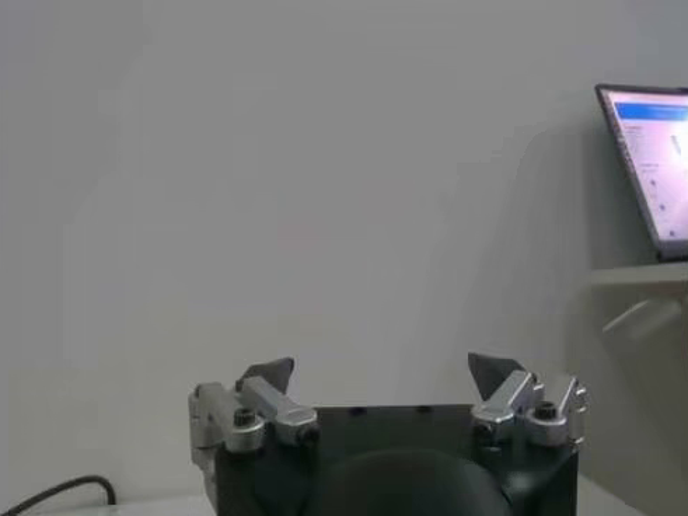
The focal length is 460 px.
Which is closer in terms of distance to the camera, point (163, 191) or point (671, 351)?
point (163, 191)

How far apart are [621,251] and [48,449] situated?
2.396 ft

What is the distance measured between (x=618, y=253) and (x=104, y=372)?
2.142ft

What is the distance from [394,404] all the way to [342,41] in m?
0.450

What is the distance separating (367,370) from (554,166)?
364mm

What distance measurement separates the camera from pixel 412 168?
577 mm

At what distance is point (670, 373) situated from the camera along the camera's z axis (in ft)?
1.952

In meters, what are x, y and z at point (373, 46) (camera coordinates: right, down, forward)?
(0.038, -0.265, 0.583)

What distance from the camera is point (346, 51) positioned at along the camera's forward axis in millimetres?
578

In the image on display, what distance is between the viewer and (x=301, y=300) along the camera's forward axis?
54.6 cm

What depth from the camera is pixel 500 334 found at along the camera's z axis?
0.572 m

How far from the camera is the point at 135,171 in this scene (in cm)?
53.3

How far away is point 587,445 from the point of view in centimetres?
57.2

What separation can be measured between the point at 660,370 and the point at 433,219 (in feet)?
1.230

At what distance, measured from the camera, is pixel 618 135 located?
1.823 feet

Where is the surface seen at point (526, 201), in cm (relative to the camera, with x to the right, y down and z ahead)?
(23.9, -7.4, 59.3)

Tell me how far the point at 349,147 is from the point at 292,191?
0.089 metres

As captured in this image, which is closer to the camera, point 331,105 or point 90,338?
point 90,338

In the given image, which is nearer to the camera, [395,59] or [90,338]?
[90,338]

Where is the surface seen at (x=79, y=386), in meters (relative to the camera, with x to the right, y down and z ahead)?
(-0.286, 0.139, 0.510)

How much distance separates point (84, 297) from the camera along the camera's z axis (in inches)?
20.37
